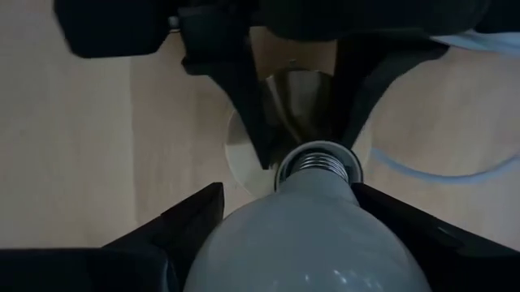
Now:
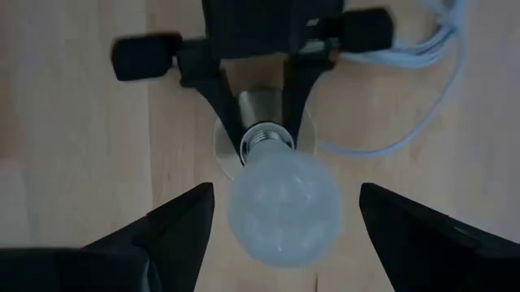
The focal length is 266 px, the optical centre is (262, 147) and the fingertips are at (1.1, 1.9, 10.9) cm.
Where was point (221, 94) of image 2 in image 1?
[248, 86]
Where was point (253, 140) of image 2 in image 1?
[301, 164]
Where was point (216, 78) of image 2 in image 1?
[243, 60]
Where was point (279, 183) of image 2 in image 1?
out of view
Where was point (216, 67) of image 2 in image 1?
[244, 42]
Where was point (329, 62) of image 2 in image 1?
[441, 47]
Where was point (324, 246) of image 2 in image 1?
out of view
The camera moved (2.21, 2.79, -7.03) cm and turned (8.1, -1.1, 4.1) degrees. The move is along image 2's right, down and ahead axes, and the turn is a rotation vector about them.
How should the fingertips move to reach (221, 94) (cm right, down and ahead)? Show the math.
Same point in image 1: (248, 86)
Lens distortion: small
With the camera's turn undone = (248, 86) rotated by (-8.1, 1.1, -4.1) degrees = (250, 126)
Shift in y = 126 - 94 = 32 px
Pixels from centre = 126 - 147 = -21 px
Depth = (focal length · move down - pixels from centre · move ahead) / shift = (266 · 2.79 - (-21) · (-7.03)) / 32 = (742.14 - 147.63) / 32 = 594.51 / 32 = 18.6 cm
Right of the camera = (x - centre x) · depth / focal length = (221 - 262) · 18.6 / 266 = -2.9 cm
Down from the camera = (y - centre y) · depth / focal length = (94 - 147) · 18.6 / 266 = -3.7 cm
Offset = (right, down, depth) - fingertips = (-2.9, -3.7, 18.6) - (1.1, 1.9, 10.9) = (-4.0, -5.6, 7.7) cm
Between the fingers? no
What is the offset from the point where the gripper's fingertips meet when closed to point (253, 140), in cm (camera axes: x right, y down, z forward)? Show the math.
Same point in image 1: (301, 164)
Lens distortion: small
With the camera's turn undone = (301, 164) rotated by (-8.1, 1.1, -4.1) degrees = (310, 199)
Shift in y = 199 - 140 = 59 px
Pixels from centre = 199 - 147 = 52 px
Depth = (focal length · move down - pixels from centre · move ahead) / shift = (266 · 2.79 - 52 · (-7.03)) / 59 = (742.14 - (-365.56)) / 59 = 1107.7 / 59 = 18.8 cm
Right of the camera = (x - centre x) · depth / focal length = (253 - 262) · 18.8 / 266 = -0.6 cm
Down from the camera = (y - centre y) · depth / focal length = (140 - 147) · 18.8 / 266 = -0.5 cm
Offset = (right, down, depth) - fingertips = (-0.6, -0.5, 18.8) - (1.1, 1.9, 10.9) = (-1.7, -2.4, 7.9) cm
Between the fingers? no
